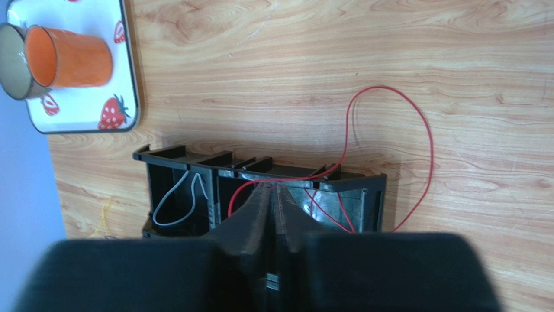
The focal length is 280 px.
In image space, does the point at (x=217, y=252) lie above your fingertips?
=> No.
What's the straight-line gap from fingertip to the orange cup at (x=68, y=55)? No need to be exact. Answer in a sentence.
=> That's about 42cm.
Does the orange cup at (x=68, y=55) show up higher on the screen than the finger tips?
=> Yes.
